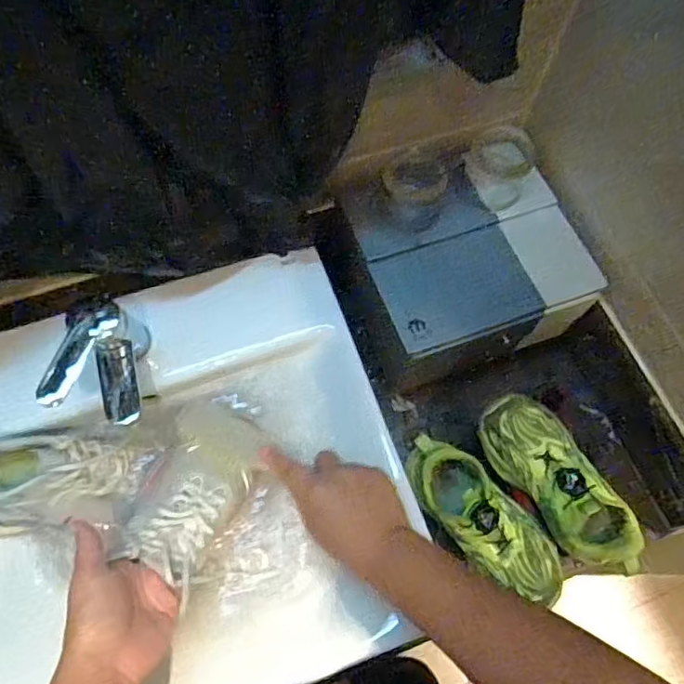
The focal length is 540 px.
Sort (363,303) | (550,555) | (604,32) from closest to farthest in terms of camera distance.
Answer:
1. (604,32)
2. (550,555)
3. (363,303)

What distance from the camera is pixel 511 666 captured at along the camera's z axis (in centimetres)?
36.8

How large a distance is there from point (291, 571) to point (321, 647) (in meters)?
0.071

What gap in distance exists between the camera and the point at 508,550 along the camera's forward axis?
0.581m

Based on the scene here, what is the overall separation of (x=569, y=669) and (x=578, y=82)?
54.2 centimetres

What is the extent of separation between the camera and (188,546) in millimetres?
477

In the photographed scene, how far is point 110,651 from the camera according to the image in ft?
1.235

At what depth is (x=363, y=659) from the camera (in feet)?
1.559

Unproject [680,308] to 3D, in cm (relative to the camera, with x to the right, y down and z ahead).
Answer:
(33.7, -3.4, 53.9)

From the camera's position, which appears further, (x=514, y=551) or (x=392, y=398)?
(x=392, y=398)

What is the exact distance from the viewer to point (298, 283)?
2.029 feet

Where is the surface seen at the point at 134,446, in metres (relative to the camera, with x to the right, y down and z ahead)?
(-0.215, 0.108, 0.562)

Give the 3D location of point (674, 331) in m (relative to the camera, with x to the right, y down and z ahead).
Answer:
(0.342, -0.011, 0.557)

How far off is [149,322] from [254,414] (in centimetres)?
15.1

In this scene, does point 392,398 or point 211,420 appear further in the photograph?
point 392,398

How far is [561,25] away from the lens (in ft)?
1.858

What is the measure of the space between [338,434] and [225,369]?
0.145 meters

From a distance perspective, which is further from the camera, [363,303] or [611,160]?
[363,303]

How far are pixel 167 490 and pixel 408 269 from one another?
34.2 cm

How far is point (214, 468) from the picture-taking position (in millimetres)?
534

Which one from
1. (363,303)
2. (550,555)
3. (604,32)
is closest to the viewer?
(604,32)

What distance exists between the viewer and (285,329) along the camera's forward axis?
605 millimetres

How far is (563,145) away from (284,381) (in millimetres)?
410
